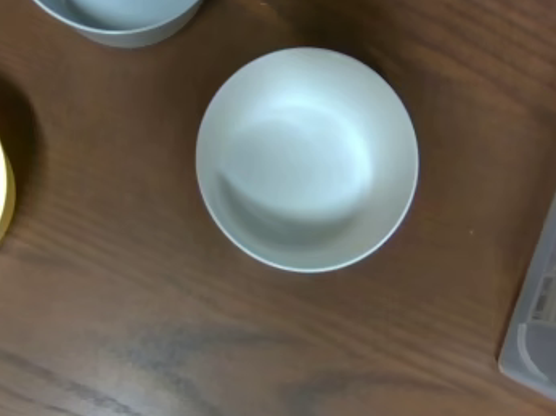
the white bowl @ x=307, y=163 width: 12.0 centimeters
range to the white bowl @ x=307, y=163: 32.1 centimeters
